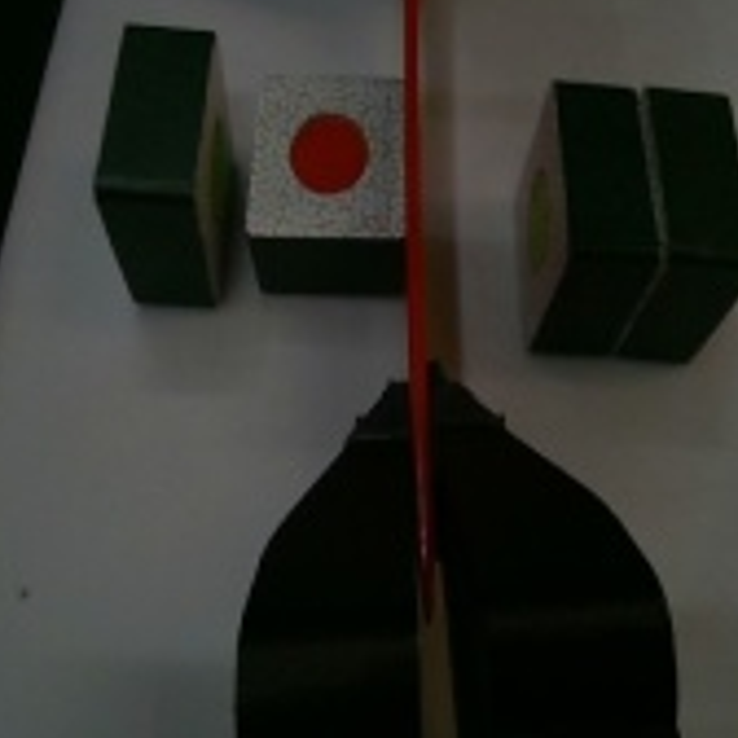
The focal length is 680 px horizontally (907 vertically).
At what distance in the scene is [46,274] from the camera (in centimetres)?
15.3

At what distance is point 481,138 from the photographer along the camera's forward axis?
17.0 centimetres

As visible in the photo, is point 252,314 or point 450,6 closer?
point 252,314

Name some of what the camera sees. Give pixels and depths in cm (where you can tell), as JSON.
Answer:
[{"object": "red knife", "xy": [415, 63]}, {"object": "white cutting board", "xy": [94, 502], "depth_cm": 13.7}]

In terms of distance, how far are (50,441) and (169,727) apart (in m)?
0.049

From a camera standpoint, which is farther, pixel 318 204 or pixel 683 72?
pixel 683 72

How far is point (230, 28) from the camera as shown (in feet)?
0.586

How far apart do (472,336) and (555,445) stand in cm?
2.6

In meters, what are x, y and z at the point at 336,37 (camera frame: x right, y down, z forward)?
(-0.009, -0.067, 0.179)

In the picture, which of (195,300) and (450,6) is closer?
(195,300)

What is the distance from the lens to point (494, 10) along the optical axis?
184 millimetres

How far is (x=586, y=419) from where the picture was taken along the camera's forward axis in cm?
14.6

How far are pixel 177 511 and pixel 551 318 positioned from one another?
3.18 inches

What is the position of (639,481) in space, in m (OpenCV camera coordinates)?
(0.057, 0.018, 0.142)

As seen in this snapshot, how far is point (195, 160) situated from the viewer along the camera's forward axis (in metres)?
0.127

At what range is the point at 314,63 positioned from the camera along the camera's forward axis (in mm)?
176

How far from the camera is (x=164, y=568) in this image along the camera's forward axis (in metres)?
0.134

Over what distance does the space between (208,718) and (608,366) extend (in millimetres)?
99
